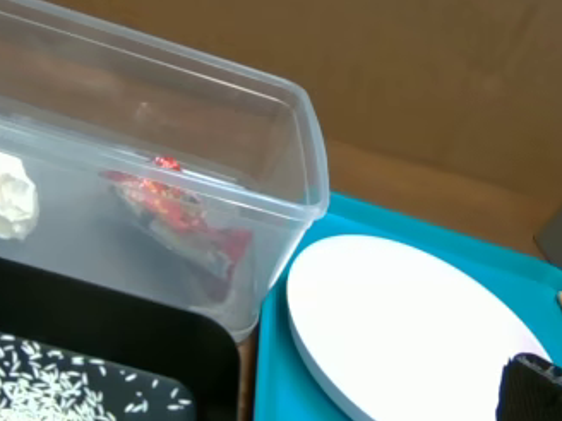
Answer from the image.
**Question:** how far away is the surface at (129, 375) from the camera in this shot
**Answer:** approx. 281 mm

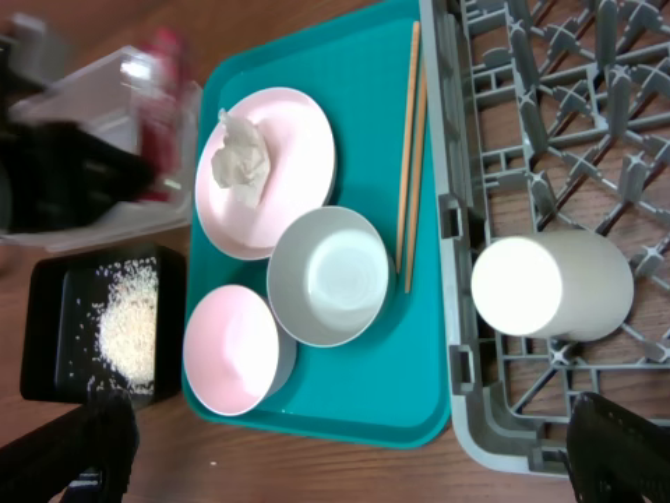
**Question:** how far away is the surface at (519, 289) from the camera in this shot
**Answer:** approx. 248 mm

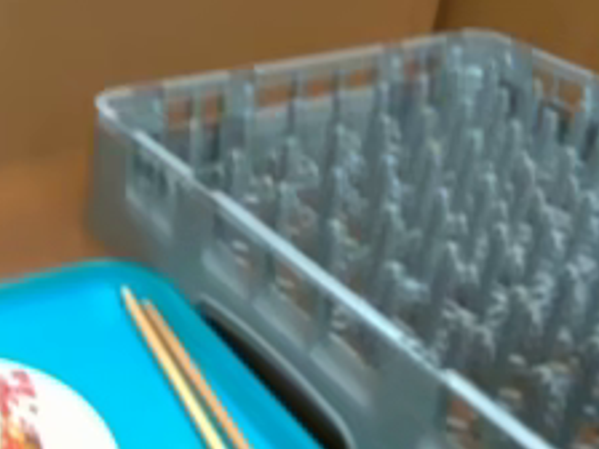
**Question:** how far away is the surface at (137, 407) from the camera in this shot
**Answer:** approx. 519 mm

